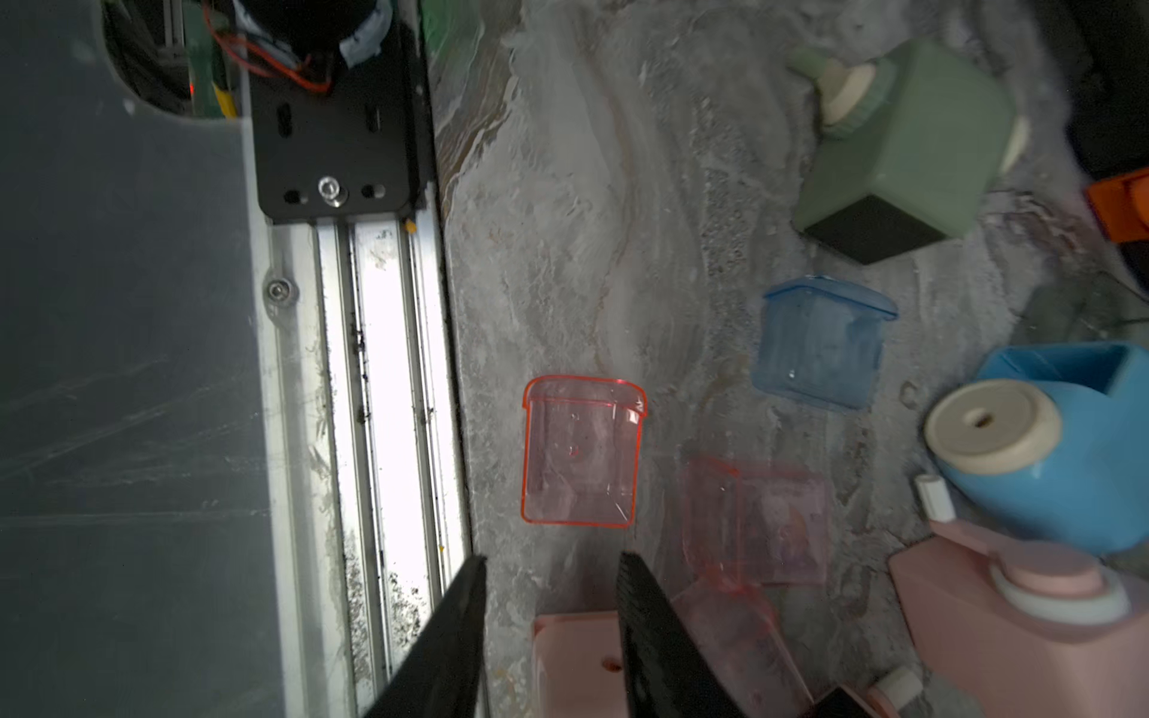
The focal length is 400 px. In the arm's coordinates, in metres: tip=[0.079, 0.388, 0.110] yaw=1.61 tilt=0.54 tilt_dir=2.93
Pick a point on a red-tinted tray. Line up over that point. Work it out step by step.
Red-tinted tray: pixel (582, 450)
Spot straight below the gripper: (528, 474)
Offset right in the picture ≈ 0.027 m
Offset up in the picture ≈ 0.010 m
Picture right, in the arm's axes = (cos(yaw), sin(yaw)) = (cos(1.61), sin(1.61)) = (-0.039, 0.999)
Picture up, in the arm's axes = (-sin(yaw), cos(yaw)) = (-0.999, -0.039)
Move = offset right × picture right + offset up × picture up = 0.027 × (-0.039, 0.999) + 0.010 × (-0.999, -0.039) = (-0.011, 0.027) m
Target = tip + move = (0.079, 0.388) + (-0.011, 0.027) = (0.068, 0.415) m
Distance to move = √((-0.011)² + 0.027²) = 0.029 m
Already lined up (within 0.02 m)? 0.029 ≥ 0.02, so no
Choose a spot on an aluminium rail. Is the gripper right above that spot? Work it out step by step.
Aluminium rail: pixel (373, 372)
Spot straight below the gripper: (528, 474)
Offset right in the picture ≈ -0.075 m
Offset up in the picture ≈ 0.047 m
Picture right, in the arm's axes = (cos(yaw), sin(yaw)) = (cos(1.61), sin(1.61)) = (-0.039, 0.999)
Picture up, in the arm's axes = (-sin(yaw), cos(yaw)) = (-0.999, -0.039)
Move = offset right × picture right + offset up × picture up = -0.075 × (-0.039, 0.999) + 0.047 × (-0.999, -0.039) = (-0.044, -0.077) m
Target = tip + move = (0.079, 0.388) + (-0.044, -0.077) = (0.035, 0.311) m
Distance to move = √((-0.044)² + (-0.077)²) = 0.089 m
Lined up (within 0.02 m)? 0.089 ≥ 0.02, so no
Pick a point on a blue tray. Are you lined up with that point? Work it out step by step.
Blue tray: pixel (821, 341)
Spot straight below the gripper: (528, 474)
Offset right in the picture ≈ 0.144 m
Offset up in the picture ≈ 0.062 m
Picture right, in the arm's axes = (cos(yaw), sin(yaw)) = (cos(1.61), sin(1.61)) = (-0.039, 0.999)
Picture up, in the arm's axes = (-sin(yaw), cos(yaw)) = (-0.999, -0.039)
Move = offset right × picture right + offset up × picture up = 0.144 × (-0.039, 0.999) + 0.062 × (-0.999, -0.039) = (-0.068, 0.141) m
Target = tip + move = (0.079, 0.388) + (-0.068, 0.141) = (0.011, 0.529) m
Distance to move = √((-0.068)² + 0.141²) = 0.157 m
Lined up (within 0.02 m)? 0.157 ≥ 0.02, so no
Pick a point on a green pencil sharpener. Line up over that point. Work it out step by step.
Green pencil sharpener: pixel (908, 138)
Spot straight below the gripper: (528, 474)
Offset right in the picture ≈ 0.160 m
Offset up in the picture ≈ 0.142 m
Picture right, in the arm's axes = (cos(yaw), sin(yaw)) = (cos(1.61), sin(1.61)) = (-0.039, 0.999)
Picture up, in the arm's axes = (-sin(yaw), cos(yaw)) = (-0.999, -0.039)
Move = offset right × picture right + offset up × picture up = 0.160 × (-0.039, 0.999) + 0.142 × (-0.999, -0.039) = (-0.148, 0.154) m
Target = tip + move = (0.079, 0.388) + (-0.148, 0.154) = (-0.069, 0.542) m
Distance to move = √((-0.148)² + 0.154²) = 0.214 m
Already lined up (within 0.02 m)? 0.214 ≥ 0.02, so no
